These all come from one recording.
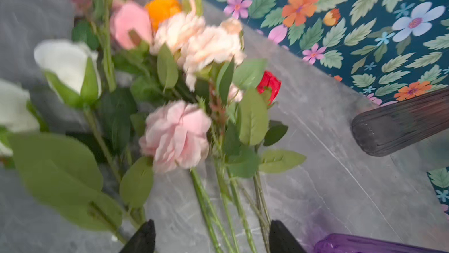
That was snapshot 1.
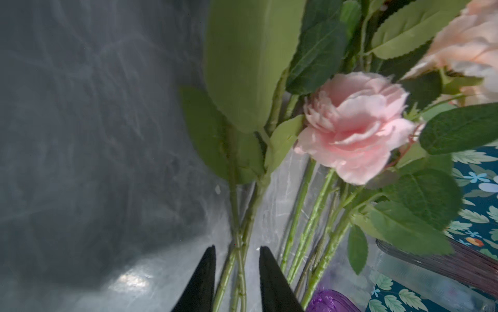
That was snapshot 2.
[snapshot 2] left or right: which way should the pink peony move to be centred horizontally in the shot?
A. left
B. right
A

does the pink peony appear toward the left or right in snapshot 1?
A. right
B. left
B

